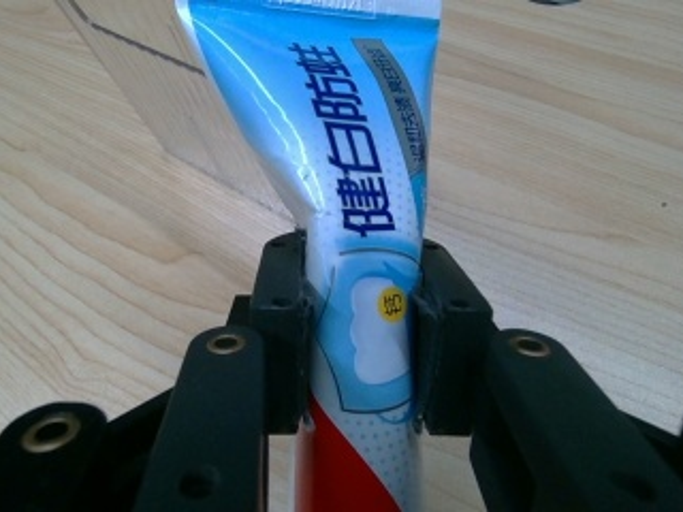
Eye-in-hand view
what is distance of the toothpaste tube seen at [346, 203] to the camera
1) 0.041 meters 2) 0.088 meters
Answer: 2
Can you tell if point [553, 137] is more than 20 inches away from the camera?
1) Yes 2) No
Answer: 2
